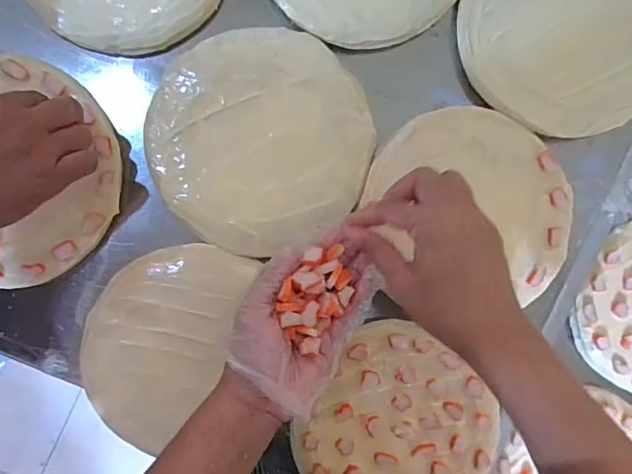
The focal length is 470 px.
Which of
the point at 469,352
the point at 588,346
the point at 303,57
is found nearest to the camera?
the point at 469,352

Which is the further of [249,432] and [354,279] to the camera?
[354,279]

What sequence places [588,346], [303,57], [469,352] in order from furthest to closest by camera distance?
[588,346], [303,57], [469,352]

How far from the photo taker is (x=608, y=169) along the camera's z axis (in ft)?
1.579

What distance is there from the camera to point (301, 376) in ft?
1.172

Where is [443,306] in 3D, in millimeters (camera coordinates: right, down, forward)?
(79, 44, 302)

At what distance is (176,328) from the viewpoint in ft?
1.363

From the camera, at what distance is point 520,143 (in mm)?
449

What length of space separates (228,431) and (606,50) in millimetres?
463

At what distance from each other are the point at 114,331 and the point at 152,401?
7.3cm

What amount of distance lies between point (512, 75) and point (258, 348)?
1.123 feet

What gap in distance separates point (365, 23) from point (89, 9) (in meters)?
0.249

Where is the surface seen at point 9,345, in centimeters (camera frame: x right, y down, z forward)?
(-28.8, 10.2, 41.7)

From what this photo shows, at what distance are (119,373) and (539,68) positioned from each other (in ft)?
1.570

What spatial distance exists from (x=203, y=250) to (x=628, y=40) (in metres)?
0.429

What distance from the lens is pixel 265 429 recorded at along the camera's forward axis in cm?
33.6

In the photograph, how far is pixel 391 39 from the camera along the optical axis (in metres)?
0.449

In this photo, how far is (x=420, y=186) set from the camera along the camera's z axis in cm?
33.8

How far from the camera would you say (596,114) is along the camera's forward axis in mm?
457

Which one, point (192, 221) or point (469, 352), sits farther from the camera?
point (192, 221)

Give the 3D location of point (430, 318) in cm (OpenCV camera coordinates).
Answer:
(7.4, 5.3, 31.1)

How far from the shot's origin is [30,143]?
1.035 feet

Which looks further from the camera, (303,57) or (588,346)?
(588,346)
